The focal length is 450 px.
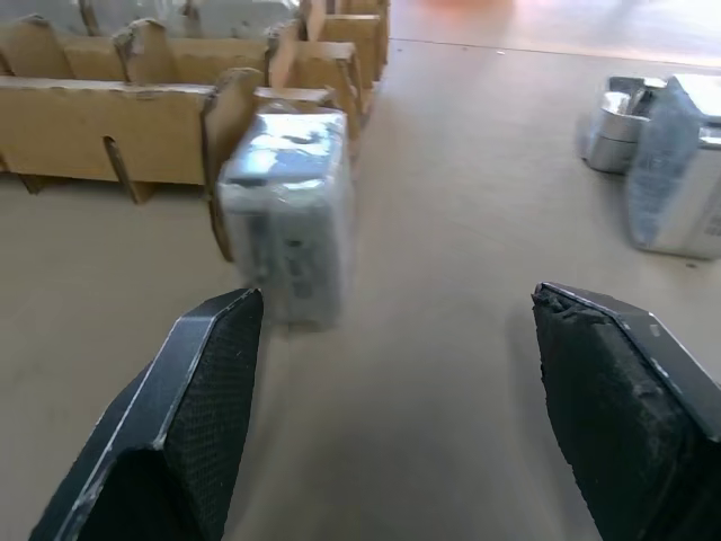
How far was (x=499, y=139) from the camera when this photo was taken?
182 mm

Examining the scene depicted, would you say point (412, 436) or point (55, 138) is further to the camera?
point (55, 138)

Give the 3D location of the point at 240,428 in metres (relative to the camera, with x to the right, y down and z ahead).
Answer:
(-0.021, 0.029, 0.081)

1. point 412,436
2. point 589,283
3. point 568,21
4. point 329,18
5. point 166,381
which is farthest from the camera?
point 568,21

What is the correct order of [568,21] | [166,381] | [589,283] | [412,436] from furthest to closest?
[568,21] → [589,283] → [412,436] → [166,381]

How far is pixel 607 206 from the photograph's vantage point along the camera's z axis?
148 mm

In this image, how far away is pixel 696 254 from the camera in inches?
5.07

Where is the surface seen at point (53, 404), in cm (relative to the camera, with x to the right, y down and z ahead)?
(-6.7, 3.0, 9.7)

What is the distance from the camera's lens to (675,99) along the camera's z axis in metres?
0.127

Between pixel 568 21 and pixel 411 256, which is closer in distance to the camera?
pixel 411 256

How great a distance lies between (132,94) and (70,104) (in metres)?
0.024

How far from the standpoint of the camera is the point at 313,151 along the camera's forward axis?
10.3 centimetres

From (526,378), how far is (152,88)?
133 mm

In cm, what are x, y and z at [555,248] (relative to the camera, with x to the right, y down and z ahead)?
(6.0, -0.6, 13.2)

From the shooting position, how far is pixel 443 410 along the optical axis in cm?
9.5

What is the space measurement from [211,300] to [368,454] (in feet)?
0.148

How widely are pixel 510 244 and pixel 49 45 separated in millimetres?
180

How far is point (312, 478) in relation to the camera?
0.085 meters

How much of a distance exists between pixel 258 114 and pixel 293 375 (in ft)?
0.225

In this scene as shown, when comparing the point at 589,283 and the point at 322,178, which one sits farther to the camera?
the point at 589,283

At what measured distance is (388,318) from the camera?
114 millimetres

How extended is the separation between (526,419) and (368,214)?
0.257 ft

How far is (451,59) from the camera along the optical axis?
0.840 ft
